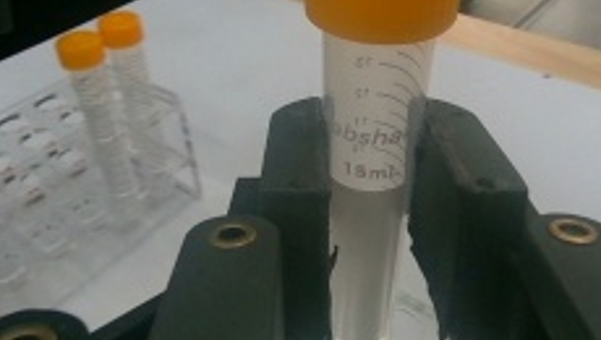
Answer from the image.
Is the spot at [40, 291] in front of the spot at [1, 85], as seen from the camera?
Yes

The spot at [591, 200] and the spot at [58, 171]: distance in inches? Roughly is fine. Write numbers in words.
Twelve inches

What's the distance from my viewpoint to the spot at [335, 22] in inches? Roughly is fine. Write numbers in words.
Three inches

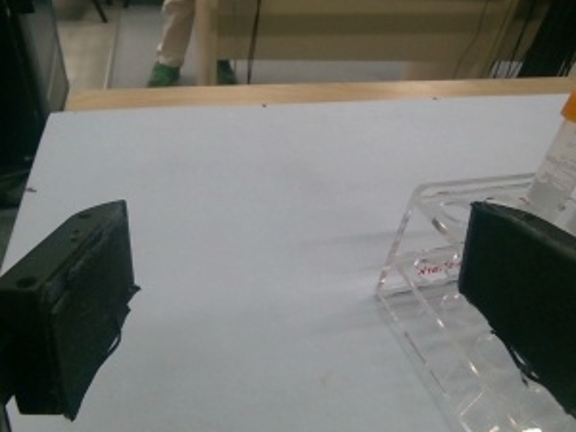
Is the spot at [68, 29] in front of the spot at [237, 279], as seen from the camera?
No

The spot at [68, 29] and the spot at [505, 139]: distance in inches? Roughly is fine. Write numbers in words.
One hundred twenty-five inches

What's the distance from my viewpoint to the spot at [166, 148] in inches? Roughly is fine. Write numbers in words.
Thirteen inches

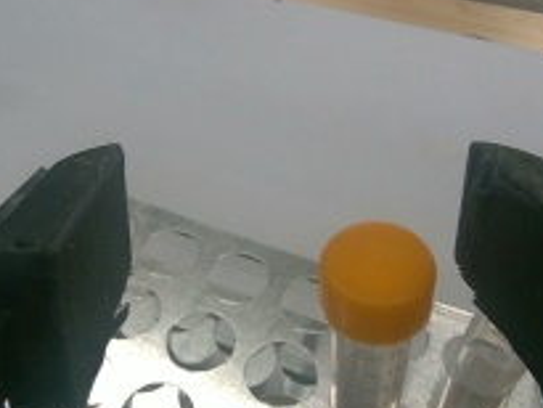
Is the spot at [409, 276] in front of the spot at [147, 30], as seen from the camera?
Yes

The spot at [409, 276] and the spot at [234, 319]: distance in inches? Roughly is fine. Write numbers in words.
Three inches

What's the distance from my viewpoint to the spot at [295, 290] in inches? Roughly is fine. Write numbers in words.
Seven inches

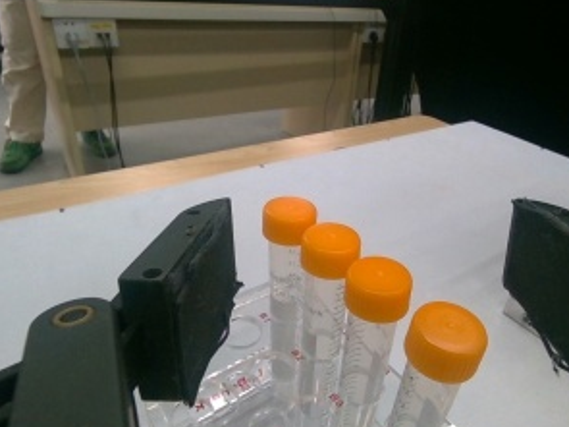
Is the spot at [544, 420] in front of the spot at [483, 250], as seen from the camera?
Yes

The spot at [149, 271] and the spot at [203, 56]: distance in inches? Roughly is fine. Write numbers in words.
Sixty-three inches

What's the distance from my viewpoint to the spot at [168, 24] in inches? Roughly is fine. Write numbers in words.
Fifty-seven inches

